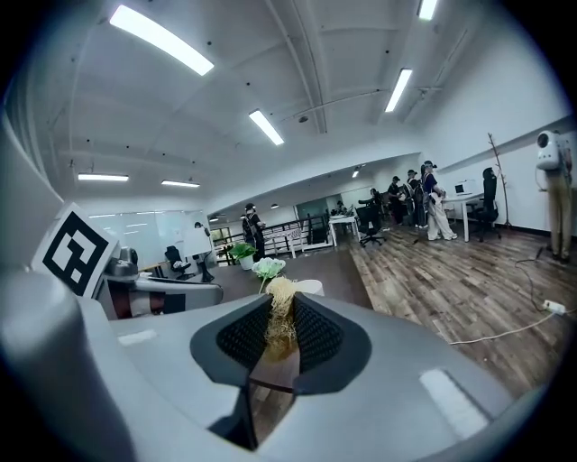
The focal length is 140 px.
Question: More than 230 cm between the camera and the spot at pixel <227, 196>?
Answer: Yes

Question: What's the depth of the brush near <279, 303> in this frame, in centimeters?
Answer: 10 cm

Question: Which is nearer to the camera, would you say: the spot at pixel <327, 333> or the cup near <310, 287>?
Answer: The spot at pixel <327, 333>

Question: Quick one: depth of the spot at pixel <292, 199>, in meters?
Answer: 5.05 m

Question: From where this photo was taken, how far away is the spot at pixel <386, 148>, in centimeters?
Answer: 299 cm

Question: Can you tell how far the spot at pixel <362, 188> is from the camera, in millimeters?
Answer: 4393 mm

